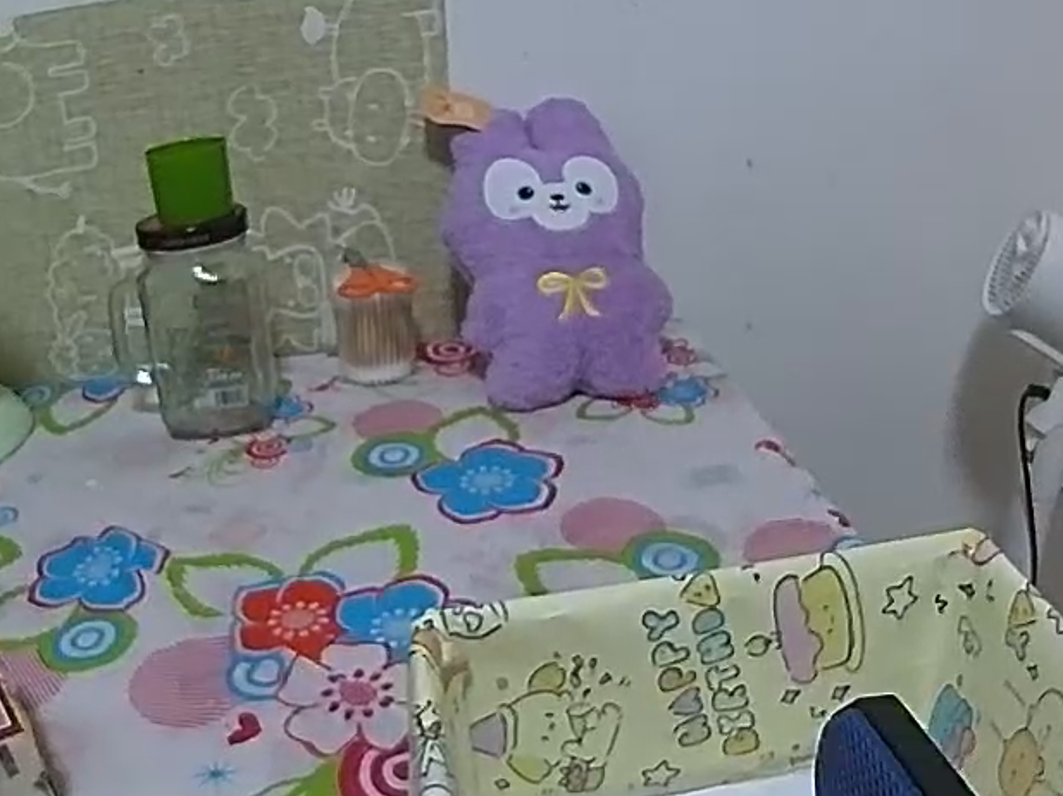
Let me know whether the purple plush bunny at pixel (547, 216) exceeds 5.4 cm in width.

yes

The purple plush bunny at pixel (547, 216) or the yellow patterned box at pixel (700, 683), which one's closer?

yellow patterned box

